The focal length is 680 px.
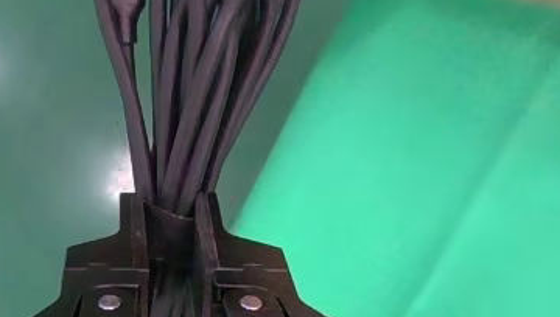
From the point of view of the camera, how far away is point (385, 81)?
360 mm

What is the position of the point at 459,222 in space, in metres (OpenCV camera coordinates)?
(0.082, 0.031, 0.342)

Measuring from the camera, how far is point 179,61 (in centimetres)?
15.4

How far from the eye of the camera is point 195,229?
0.493 feet

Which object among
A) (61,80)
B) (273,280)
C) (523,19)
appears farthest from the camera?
(61,80)

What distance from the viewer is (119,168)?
1.416 feet

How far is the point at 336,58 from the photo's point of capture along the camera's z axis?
370 millimetres

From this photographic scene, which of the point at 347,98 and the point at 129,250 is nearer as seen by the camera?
the point at 129,250

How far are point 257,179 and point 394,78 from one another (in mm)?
90

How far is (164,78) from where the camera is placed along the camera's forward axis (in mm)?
155

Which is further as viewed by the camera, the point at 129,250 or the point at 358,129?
the point at 358,129

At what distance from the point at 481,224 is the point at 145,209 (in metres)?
0.220

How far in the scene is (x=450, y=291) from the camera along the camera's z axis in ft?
1.125

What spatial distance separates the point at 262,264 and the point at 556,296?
0.741ft

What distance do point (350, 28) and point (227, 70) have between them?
0.225 meters

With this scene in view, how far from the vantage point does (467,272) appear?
340 mm

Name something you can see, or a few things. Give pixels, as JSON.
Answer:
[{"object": "data cable", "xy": [198, 27]}]

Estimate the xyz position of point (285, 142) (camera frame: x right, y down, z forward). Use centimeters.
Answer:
(0.1, -0.9, 38.1)
